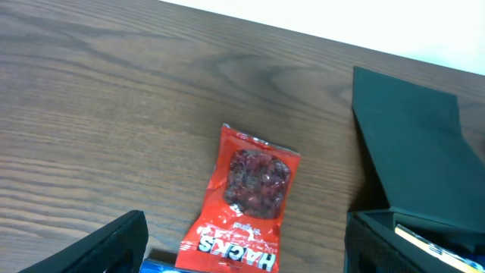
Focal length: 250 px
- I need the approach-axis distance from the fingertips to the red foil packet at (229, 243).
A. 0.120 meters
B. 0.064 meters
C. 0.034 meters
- A
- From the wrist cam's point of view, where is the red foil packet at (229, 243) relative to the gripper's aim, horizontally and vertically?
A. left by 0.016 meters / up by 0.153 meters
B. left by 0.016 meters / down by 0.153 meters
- B
